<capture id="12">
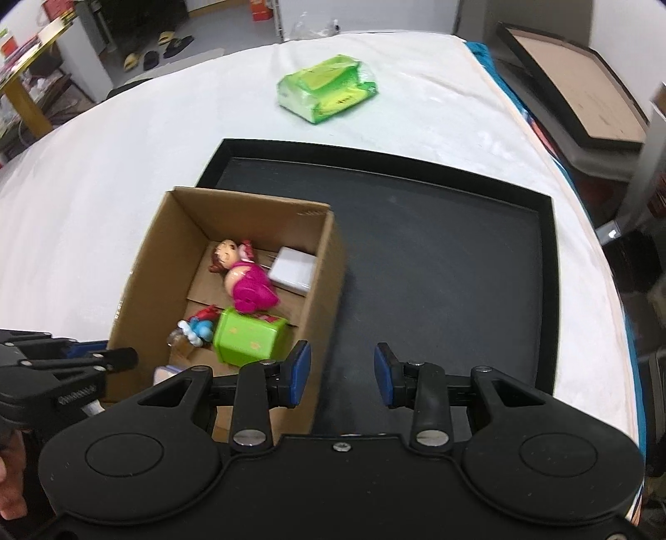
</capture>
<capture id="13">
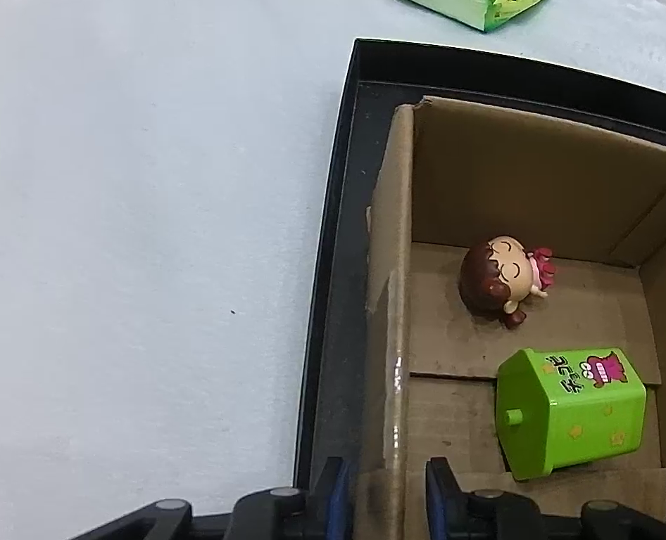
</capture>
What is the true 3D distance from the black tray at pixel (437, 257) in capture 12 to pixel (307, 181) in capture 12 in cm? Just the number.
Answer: 17.6
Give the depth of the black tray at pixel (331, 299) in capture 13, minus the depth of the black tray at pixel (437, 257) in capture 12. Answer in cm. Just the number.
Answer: -6.2
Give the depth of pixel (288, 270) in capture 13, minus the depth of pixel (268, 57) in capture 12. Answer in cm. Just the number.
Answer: -23.7
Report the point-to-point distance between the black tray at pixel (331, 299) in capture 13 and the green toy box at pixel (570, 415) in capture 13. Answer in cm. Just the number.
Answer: 12.6
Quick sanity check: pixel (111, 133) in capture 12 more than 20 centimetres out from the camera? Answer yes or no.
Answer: Yes.
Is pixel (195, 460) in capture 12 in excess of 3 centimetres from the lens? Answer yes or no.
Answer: Yes.
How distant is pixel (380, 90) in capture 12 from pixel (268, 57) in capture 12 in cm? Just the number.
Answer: 26.3
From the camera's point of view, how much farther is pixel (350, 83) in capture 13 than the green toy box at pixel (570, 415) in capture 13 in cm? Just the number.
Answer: 11.5
